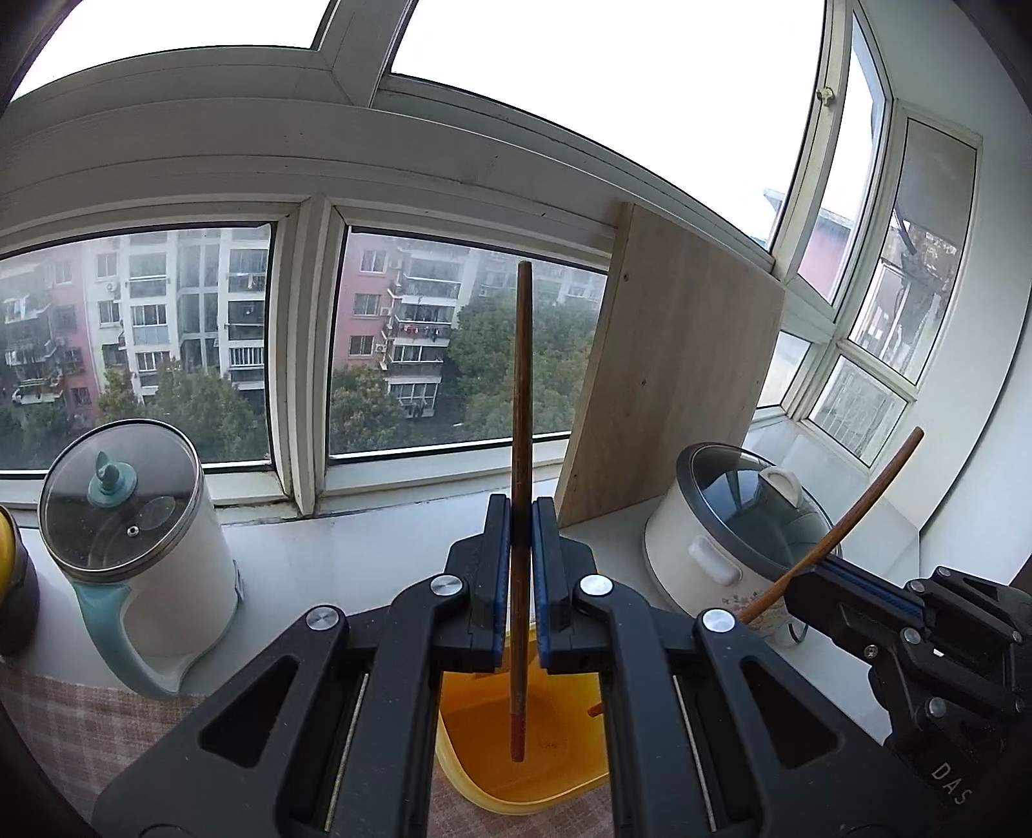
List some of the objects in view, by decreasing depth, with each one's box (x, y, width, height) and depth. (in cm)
wooden board: [556, 204, 228, 323]; 51.0 cm
white slow cooker: [644, 443, 187, 193]; 37.6 cm

